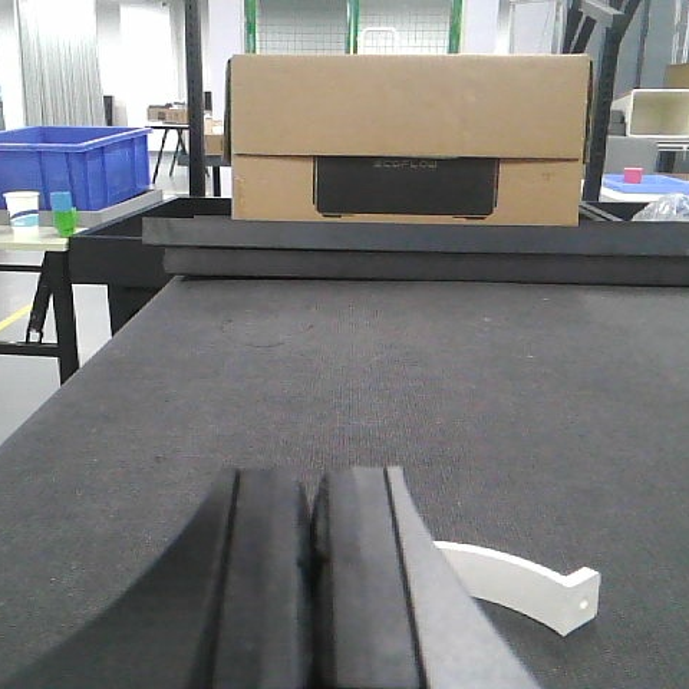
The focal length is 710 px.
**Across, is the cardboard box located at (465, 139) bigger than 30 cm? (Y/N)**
N

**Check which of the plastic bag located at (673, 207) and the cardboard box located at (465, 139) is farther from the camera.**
the plastic bag

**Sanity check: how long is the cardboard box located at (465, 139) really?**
approximately 46 cm

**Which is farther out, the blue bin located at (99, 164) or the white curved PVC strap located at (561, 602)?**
the blue bin

